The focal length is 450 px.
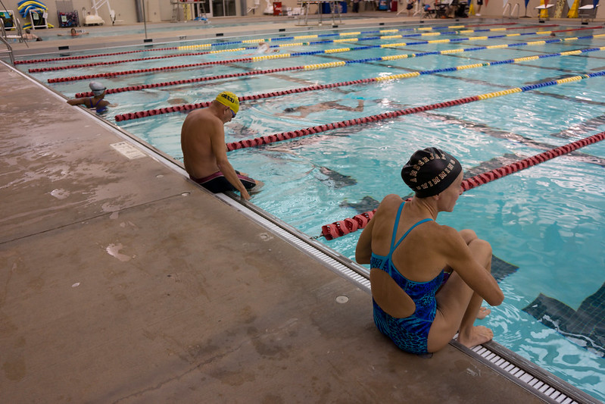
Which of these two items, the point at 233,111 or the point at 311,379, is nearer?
the point at 311,379

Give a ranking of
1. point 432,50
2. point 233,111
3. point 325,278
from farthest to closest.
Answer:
point 432,50, point 233,111, point 325,278

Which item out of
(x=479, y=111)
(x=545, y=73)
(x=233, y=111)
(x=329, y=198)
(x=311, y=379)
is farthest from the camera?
(x=545, y=73)

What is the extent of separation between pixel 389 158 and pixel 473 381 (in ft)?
11.9

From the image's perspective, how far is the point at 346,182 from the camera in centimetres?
454

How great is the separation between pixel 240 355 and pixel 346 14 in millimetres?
28533

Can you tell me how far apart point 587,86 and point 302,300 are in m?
8.64

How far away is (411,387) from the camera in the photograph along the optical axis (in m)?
1.71

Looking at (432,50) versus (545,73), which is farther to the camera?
(432,50)

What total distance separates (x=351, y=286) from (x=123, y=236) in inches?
58.8

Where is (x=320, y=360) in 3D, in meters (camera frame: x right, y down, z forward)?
(0.07, 0.65, 1.85)

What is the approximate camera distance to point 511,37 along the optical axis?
15.8 m

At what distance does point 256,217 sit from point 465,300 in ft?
5.35

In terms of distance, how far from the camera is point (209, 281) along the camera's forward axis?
2.38m

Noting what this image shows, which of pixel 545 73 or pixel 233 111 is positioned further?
pixel 545 73

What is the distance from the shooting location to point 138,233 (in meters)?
2.88

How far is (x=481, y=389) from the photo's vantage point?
5.59ft

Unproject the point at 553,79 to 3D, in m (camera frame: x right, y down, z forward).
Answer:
(5.04, -2.47, 9.11)

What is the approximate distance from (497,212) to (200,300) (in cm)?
280

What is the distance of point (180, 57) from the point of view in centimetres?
1265

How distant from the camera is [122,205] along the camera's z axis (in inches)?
130

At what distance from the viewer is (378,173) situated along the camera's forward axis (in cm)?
475

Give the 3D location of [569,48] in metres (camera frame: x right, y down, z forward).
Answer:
(7.80, -4.50, 13.25)
